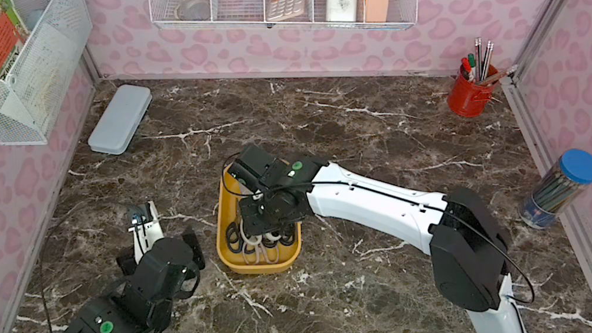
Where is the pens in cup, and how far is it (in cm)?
(475, 67), 110.5 cm
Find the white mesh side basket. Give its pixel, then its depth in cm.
(7, 40), 79.5 cm
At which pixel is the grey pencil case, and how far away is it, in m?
(123, 113), 1.133 m
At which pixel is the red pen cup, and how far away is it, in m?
(467, 99), 1.132 m
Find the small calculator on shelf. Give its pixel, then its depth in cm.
(291, 2), 95.9 cm
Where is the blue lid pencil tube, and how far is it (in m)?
(565, 181), 0.814 m
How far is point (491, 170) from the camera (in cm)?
103.6
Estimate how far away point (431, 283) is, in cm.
87.3
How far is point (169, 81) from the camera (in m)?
1.23
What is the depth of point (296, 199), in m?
0.62
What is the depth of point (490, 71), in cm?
109.2
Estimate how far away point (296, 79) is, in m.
1.23
